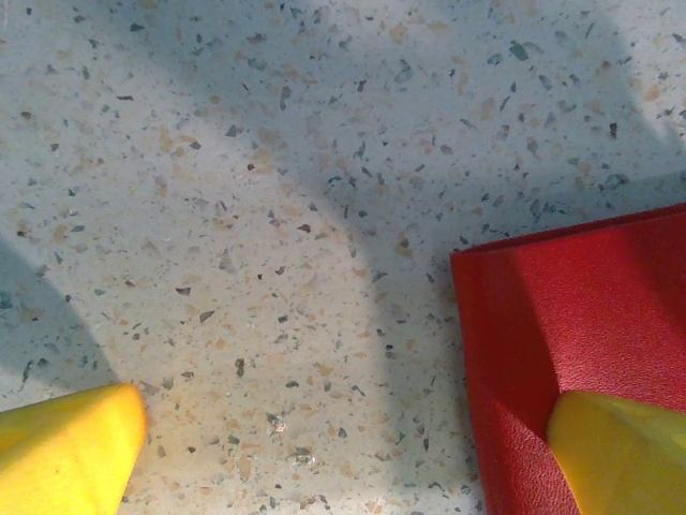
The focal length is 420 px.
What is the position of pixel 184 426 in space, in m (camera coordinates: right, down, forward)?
(-0.037, 0.040, 0.097)

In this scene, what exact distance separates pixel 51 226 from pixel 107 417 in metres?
0.044

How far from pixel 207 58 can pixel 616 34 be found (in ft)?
0.308

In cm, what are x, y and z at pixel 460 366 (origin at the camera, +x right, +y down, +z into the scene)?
(2.8, 2.6, 10.1)

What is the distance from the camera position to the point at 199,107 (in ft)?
0.300

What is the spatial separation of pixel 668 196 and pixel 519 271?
4.8 centimetres

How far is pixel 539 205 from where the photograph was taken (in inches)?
3.87

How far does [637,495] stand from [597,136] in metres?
0.075

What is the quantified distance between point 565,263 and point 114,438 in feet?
0.325

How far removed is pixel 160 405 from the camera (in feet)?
0.317

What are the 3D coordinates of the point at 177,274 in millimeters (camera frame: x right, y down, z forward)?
(-37, 4, 94)

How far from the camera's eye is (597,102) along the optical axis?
9.7cm

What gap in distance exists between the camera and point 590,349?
0.089m

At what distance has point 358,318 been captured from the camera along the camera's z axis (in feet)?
0.321

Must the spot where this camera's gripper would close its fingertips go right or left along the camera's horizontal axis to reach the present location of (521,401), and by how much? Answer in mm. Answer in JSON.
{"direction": "right", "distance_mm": 37}

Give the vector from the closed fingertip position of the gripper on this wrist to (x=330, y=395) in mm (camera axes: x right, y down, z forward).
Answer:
(-4, -1, 6)

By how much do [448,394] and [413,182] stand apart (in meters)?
0.051

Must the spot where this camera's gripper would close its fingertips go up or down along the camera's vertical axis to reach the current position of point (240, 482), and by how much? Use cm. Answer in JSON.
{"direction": "down", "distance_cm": 2.0}

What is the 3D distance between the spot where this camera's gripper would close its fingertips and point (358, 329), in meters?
0.018

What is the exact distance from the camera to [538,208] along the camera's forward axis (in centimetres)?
9.8

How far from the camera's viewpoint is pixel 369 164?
9.5 cm

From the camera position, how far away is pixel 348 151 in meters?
0.094
